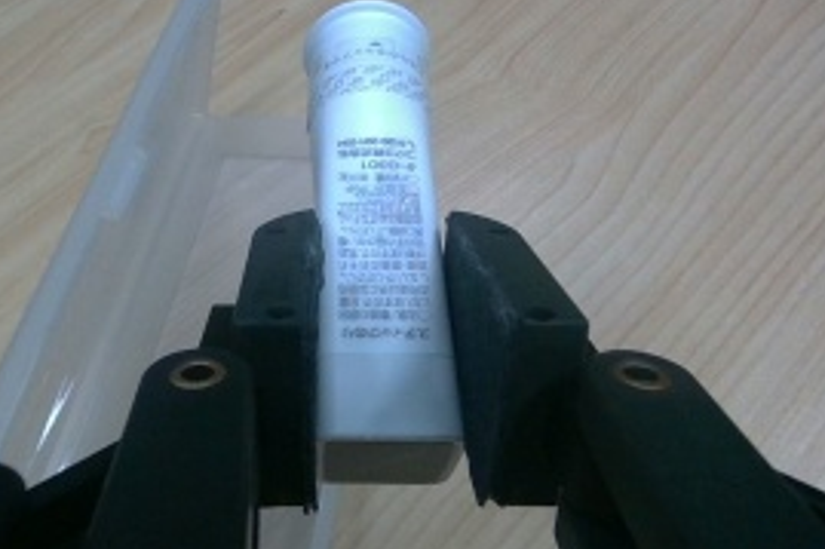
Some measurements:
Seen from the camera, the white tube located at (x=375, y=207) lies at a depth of 10.6 centimeters.
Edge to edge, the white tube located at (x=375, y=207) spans 1.8 centimeters.
